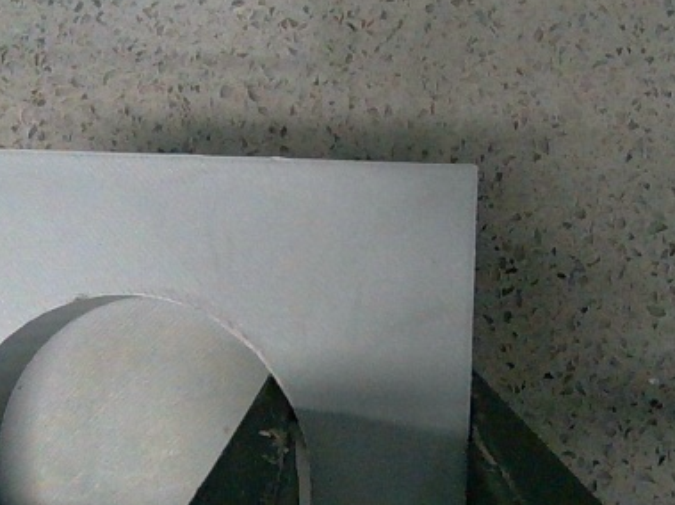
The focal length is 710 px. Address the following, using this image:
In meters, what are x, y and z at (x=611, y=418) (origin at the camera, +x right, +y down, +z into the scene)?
(0.063, 0.038, 0.167)

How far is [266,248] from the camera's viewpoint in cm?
9.0

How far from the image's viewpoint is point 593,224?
0.171 metres

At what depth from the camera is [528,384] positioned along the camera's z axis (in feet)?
0.553

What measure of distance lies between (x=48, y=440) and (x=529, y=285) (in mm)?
113

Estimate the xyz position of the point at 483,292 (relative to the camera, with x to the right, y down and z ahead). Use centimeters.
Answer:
(3.4, 0.9, 17.0)

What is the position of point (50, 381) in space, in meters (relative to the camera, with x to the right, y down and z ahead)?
(-0.041, 0.019, 0.100)

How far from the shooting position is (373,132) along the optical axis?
0.572 feet

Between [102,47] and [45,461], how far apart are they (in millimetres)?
116

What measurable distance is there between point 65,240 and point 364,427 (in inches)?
1.79

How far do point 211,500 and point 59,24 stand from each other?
14.9 cm

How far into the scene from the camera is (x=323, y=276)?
0.089m

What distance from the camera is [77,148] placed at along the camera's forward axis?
17.6 centimetres

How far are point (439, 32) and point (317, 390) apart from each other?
0.116 meters

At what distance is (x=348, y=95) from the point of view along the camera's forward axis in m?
0.175

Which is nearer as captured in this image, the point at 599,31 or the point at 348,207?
the point at 348,207

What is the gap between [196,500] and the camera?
0.072 meters

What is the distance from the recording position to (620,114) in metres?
0.173

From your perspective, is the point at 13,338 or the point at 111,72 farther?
the point at 111,72

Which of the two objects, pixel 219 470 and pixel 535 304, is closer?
pixel 219 470

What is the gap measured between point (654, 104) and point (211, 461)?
136 mm
